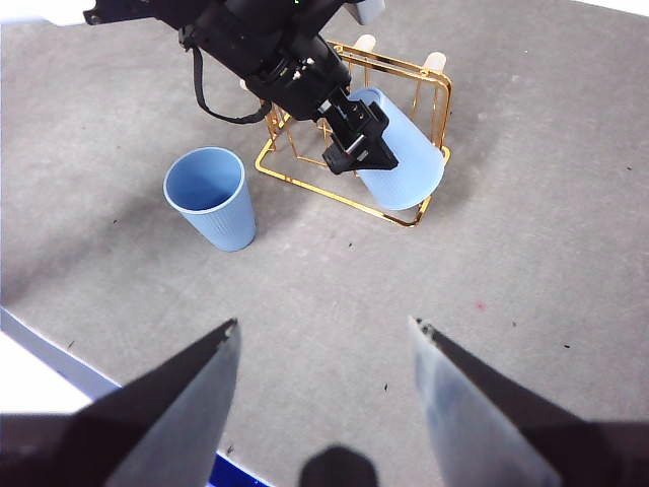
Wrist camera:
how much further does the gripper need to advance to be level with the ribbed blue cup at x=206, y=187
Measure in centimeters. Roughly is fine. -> 40
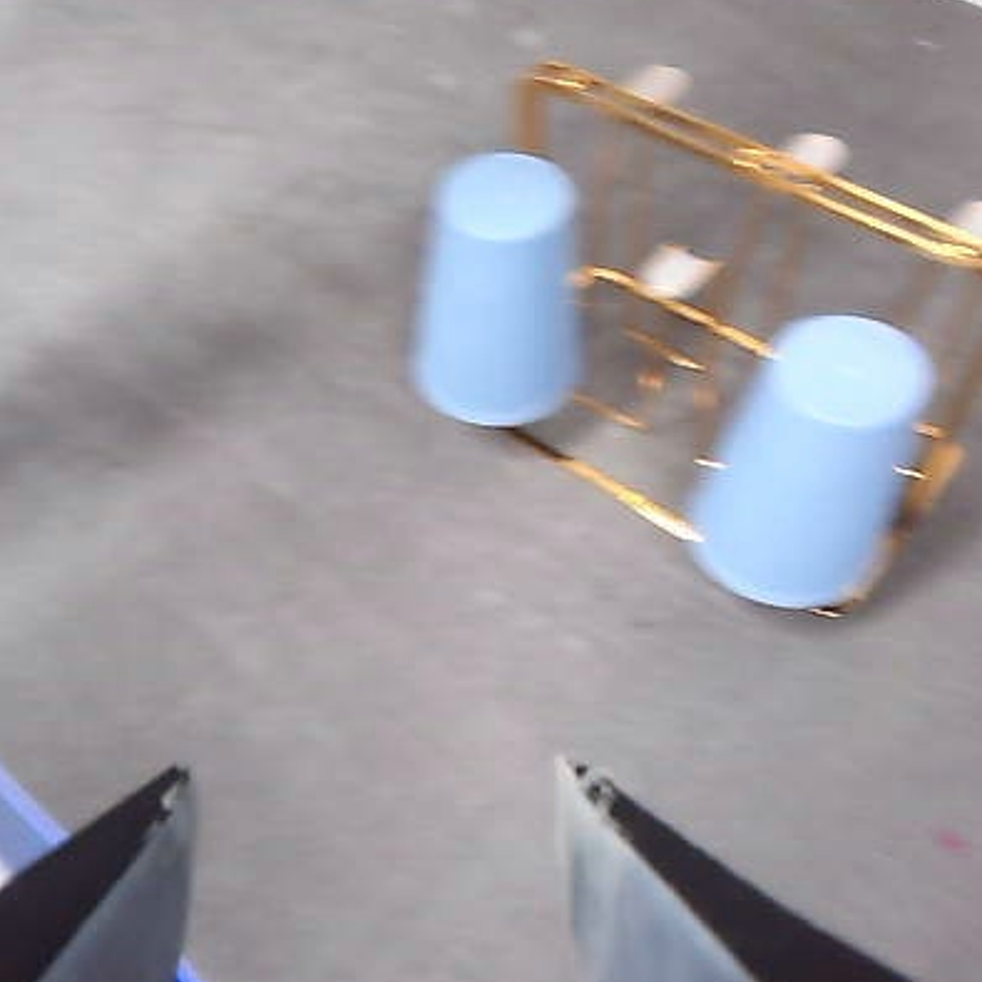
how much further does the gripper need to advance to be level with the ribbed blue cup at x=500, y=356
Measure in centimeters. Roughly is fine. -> 42
